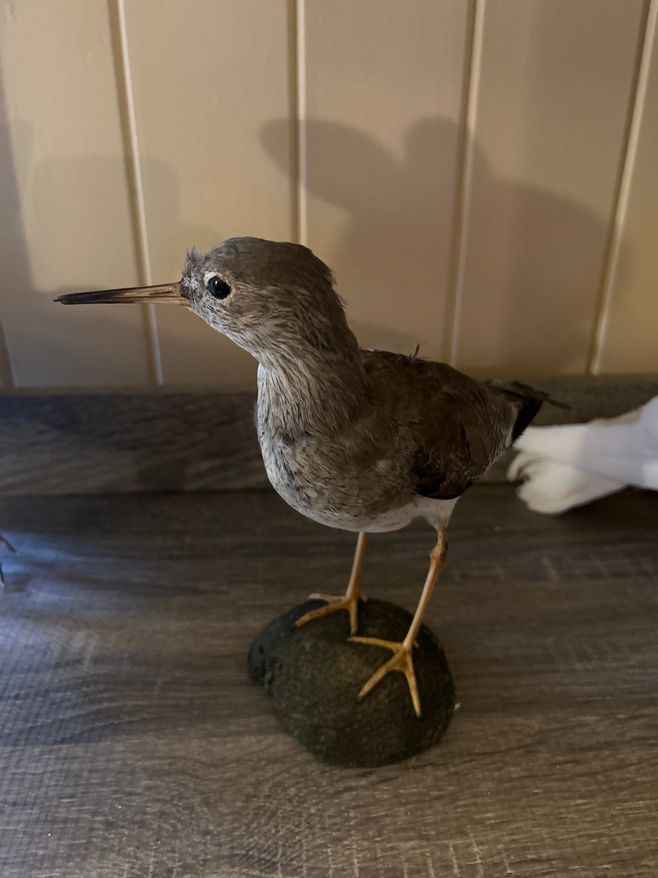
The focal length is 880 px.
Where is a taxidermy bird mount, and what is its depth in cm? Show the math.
Position in the image: (346, 417)
Endpoints: (224, 241), (420, 716)
Size in pixels = √((420 − 224)² + (716 − 241)²) = 514 px
Real size ≈ 18.0 cm
Distance from the camera = focal length × real size ÷ size in pixels = 880 × 18.0 ÷ 514 = 30.8 cm
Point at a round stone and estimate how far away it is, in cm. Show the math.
Position in the image: (339, 679)
Endpoints: (251, 645), (447, 722)
Size in pixels = √((447 − 251)² + (722 − 645)²) = 211 px
Real size ≈ 8.4 cm
Distance from the camera = focal length × real size ÷ size in pixels = 880 × 8.4 ÷ 211 = 35.0 cm
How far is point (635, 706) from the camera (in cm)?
36.4
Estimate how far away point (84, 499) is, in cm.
49.0
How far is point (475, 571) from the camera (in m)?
0.440
